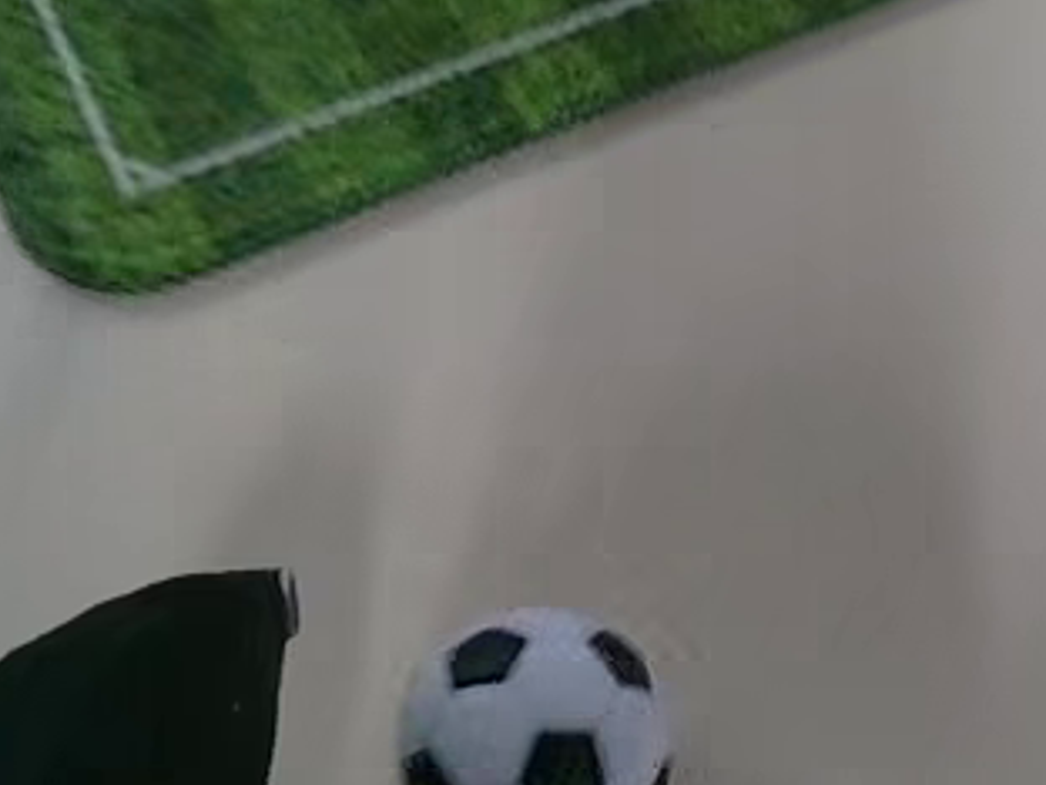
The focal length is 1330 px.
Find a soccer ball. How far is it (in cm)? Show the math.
Pixel: (534, 743)
Edges: (400, 746), (668, 746)
Size in the image = 668 - 400 = 268 px
Real size ≈ 2.1 cm
Distance = focal length × real size / size in the image = 1330 × 2.1 / 268 = 10.4 cm
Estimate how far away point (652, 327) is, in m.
0.146
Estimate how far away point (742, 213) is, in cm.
15.3
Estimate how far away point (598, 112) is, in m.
0.157
